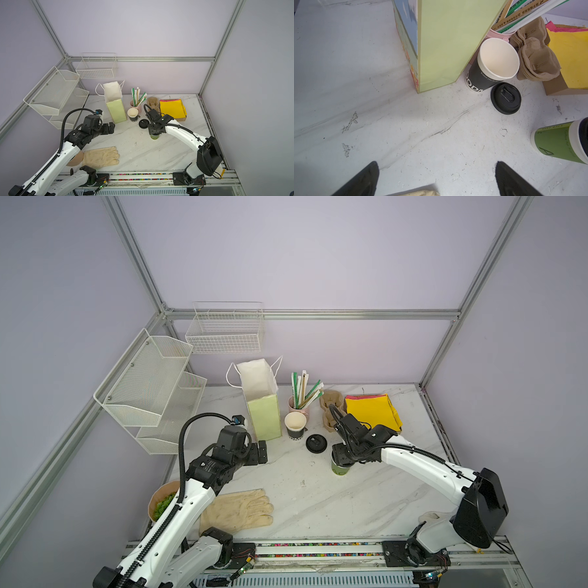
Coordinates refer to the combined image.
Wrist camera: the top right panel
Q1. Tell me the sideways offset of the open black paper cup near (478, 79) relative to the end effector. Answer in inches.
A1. 3.7 inches to the right

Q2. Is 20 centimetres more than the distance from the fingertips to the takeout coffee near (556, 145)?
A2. no

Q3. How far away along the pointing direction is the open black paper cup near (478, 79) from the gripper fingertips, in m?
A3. 0.198 metres

